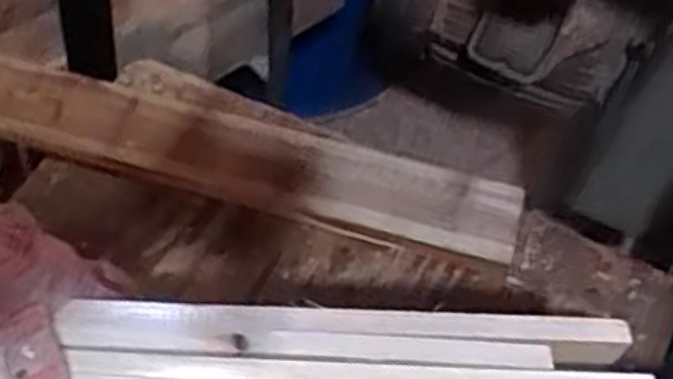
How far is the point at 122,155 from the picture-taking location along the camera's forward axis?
71.0 centimetres

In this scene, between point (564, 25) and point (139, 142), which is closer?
point (139, 142)

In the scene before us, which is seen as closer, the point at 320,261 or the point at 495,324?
the point at 495,324

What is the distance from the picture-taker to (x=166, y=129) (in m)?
0.731

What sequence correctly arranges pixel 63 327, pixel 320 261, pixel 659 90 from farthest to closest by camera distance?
pixel 659 90 → pixel 320 261 → pixel 63 327

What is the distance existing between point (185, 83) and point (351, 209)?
192 mm

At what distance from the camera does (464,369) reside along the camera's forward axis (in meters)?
0.473

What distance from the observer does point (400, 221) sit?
0.700 meters

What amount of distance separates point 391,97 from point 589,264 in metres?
0.966

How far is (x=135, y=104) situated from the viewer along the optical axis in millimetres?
739

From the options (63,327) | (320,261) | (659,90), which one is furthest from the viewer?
(659,90)

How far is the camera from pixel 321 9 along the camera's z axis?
3.933ft

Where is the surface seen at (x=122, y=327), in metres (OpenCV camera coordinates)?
(-0.116, 0.075, 0.462)

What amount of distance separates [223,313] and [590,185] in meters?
0.778

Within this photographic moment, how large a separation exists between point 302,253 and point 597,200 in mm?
591

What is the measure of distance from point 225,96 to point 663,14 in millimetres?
505

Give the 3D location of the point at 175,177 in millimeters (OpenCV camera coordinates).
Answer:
(-131, -10, 704)

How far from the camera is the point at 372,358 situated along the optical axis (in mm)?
470

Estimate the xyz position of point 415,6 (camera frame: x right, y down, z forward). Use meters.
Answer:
(0.089, -0.212, 1.051)

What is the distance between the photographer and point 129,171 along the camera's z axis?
0.708m

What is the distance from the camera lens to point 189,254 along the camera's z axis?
67.1 centimetres

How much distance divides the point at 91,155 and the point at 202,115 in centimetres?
9.9
